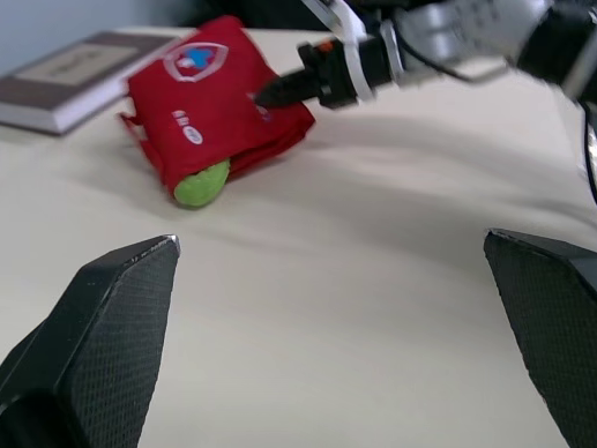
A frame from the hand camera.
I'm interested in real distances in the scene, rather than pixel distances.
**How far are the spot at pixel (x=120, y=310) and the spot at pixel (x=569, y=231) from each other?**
approx. 36.8 centimeters

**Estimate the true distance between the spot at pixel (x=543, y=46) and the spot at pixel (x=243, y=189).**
approx. 26.3 centimeters

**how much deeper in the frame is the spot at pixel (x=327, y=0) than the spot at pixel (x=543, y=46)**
approx. 6.5 centimeters

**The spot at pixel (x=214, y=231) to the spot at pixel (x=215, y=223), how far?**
approx. 1.1 centimeters

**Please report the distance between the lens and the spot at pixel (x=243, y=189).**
approx. 41.2 centimeters

